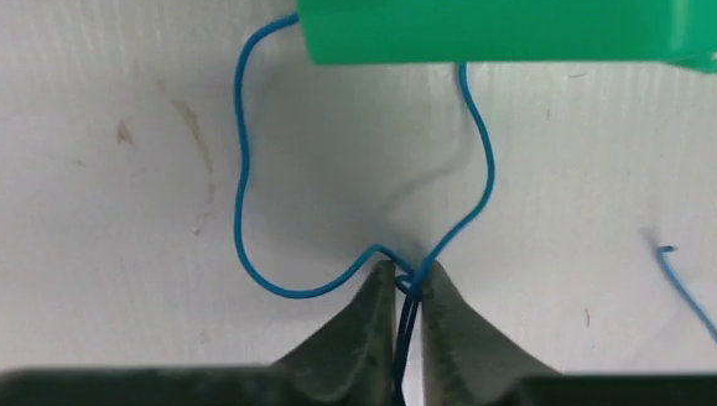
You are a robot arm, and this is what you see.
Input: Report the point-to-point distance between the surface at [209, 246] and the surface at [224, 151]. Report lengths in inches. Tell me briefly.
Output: Around 1.1 in.
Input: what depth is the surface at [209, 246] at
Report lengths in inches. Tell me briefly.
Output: It's about 5.8 in away.
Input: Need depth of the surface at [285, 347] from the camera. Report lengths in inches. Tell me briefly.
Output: It's about 6.4 in away.
